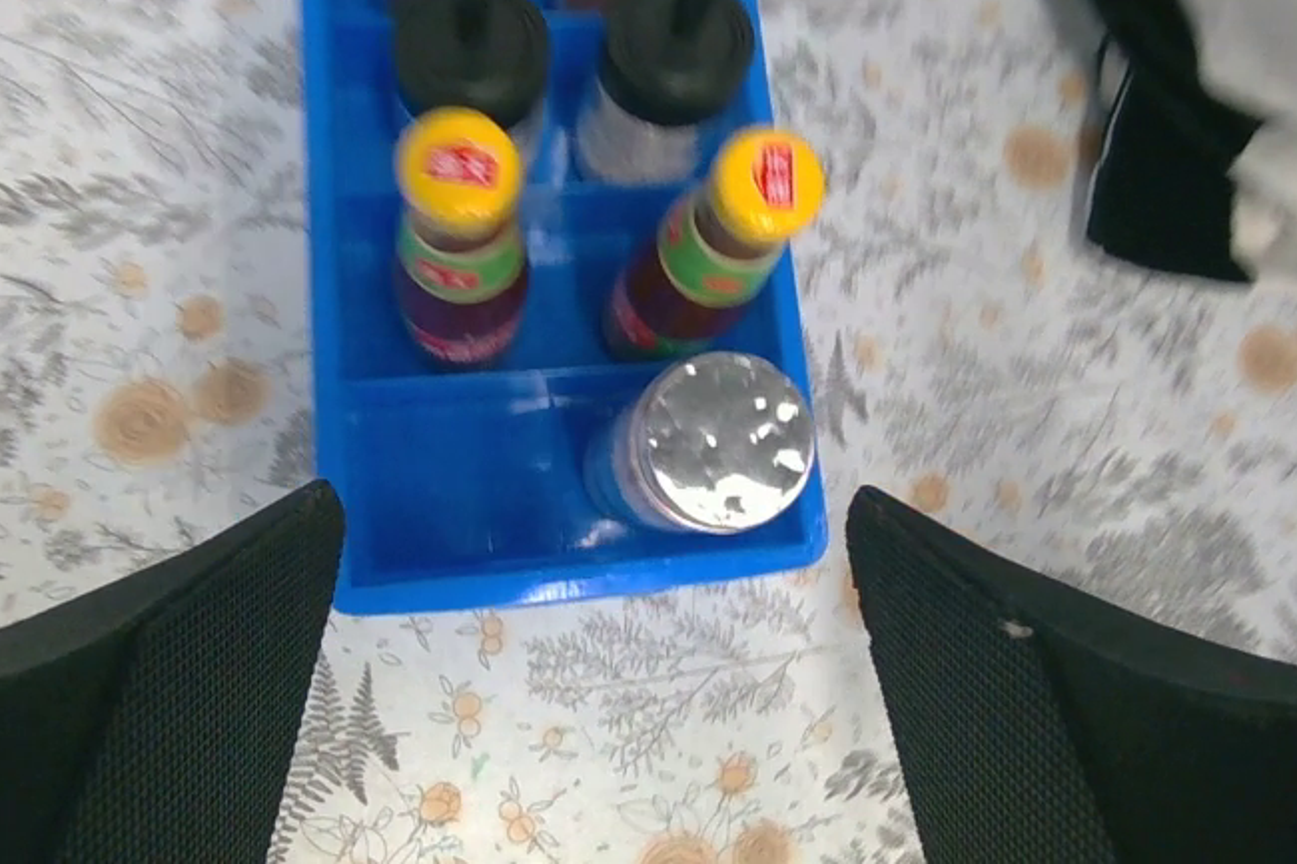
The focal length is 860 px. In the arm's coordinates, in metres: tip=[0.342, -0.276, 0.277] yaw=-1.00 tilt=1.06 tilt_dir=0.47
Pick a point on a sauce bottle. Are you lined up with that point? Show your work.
Sauce bottle: pixel (697, 274)
Where the gripper would land, going straight down: (506, 532)
Gap right in the image ≈ 0.053 m
Gap up in the image ≈ 0.082 m
Image right, in the arm's axes = (cos(yaw), sin(yaw)) = (cos(-1.00), sin(-1.00)) = (0.540, -0.841)
Image up, in the arm's axes = (-sin(yaw), cos(yaw)) = (0.841, 0.540)
Move = gap right * image right + gap up * image up = 0.053 * (0.540, -0.841) + 0.082 * (0.841, 0.540) = (0.098, 0.000) m
New position = tip + move = (0.342, -0.276) + (0.098, 0.000) = (0.440, -0.276) m
Length of the move = sqrt(0.098^2 + 0.000^2) = 0.098 m
Lined up (within 0.02 m)? 0.098 >= 0.02, so no
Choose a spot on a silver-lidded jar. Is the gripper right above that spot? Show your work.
Silver-lidded jar: pixel (697, 465)
Where the gripper would land, going straight down: (506, 532)
Gap right in the image ≈ 0.050 m
Gap up in the image ≈ 0.018 m
Image right, in the arm's axes = (cos(yaw), sin(yaw)) = (cos(-1.00), sin(-1.00)) = (0.540, -0.841)
Image up, in the arm's axes = (-sin(yaw), cos(yaw)) = (0.841, 0.540)
Move = gap right * image right + gap up * image up = 0.050 * (0.540, -0.841) + 0.018 * (0.841, 0.540) = (0.042, -0.032) m
New position = tip + move = (0.342, -0.276) + (0.042, -0.032) = (0.384, -0.308) m
Length of the move = sqrt(0.042^2 + (-0.032)^2) = 0.053 m
Lined up (within 0.02 m)? 0.053 >= 0.02, so no
